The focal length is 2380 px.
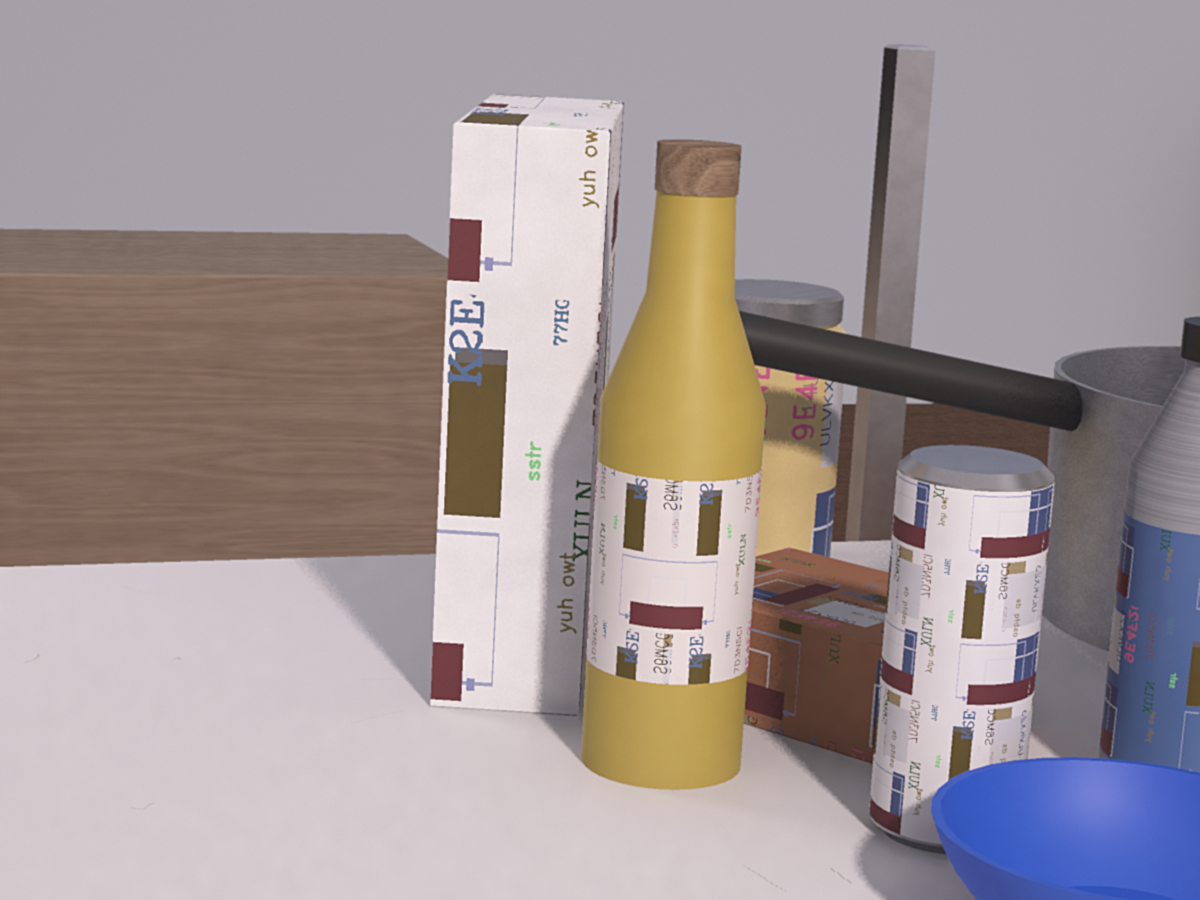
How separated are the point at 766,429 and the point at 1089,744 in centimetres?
25.5

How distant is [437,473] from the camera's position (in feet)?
12.004

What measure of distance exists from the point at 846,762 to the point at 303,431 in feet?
8.974

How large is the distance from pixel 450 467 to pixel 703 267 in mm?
143

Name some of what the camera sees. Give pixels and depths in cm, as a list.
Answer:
- bottle [677,500]: 83.9 cm
- can [957,626]: 79.4 cm

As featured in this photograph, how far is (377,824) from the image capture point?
32.04 inches

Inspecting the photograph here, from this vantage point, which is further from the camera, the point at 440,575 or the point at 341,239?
the point at 341,239

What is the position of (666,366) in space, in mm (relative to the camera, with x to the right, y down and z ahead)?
(23, -29, 836)

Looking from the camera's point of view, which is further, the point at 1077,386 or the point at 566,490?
the point at 1077,386

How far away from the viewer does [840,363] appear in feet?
3.400

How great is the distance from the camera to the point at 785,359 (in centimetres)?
103.1

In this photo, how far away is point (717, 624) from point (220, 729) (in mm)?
196

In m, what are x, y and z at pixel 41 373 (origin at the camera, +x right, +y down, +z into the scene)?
(-0.808, -0.111, 3.439)

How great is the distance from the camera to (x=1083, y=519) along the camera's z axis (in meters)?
1.071

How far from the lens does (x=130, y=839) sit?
789 mm

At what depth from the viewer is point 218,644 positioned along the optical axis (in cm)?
100.4

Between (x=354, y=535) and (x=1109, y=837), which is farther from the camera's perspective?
(x=354, y=535)

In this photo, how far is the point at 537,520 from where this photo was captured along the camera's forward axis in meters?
0.920
